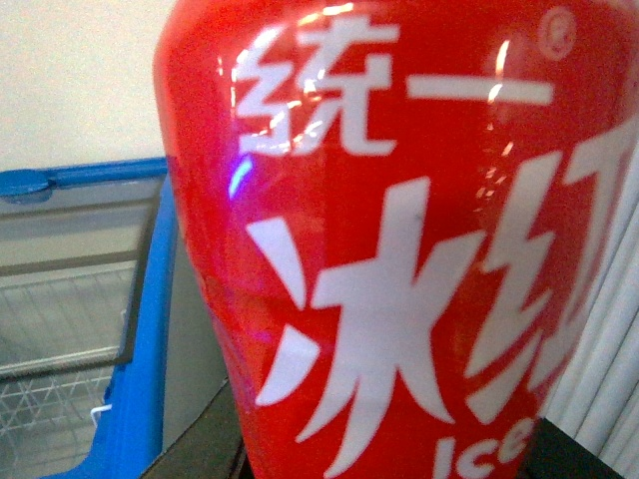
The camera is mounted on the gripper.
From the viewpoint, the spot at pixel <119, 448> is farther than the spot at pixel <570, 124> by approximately 9.6 inches.
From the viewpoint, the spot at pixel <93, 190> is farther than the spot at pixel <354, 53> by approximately 24.6 inches.
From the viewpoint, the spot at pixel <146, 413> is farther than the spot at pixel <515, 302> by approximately 10.3 inches.
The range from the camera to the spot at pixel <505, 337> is 2.4 inches.
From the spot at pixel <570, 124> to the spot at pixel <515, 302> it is 1.1 inches.
